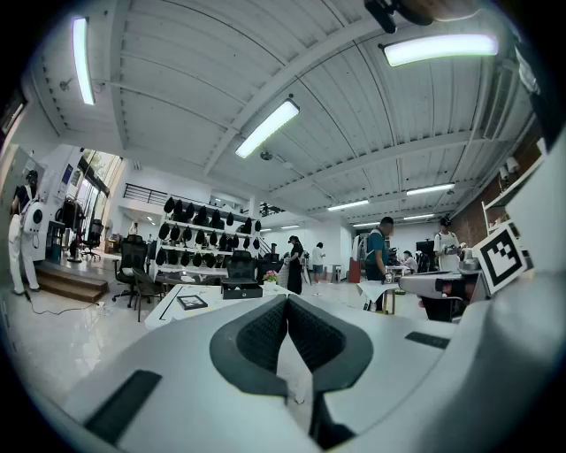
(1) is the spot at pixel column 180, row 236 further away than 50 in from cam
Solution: yes
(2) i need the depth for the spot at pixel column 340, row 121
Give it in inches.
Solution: About 60.2 in.
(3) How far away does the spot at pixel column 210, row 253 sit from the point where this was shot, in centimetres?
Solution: Depth: 220.8 cm.
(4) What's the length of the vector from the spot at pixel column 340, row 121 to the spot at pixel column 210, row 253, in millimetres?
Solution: Estimated: 2974 mm.
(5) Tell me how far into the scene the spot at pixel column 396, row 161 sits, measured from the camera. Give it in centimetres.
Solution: The depth is 205.1 cm.
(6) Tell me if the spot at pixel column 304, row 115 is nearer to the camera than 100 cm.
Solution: no
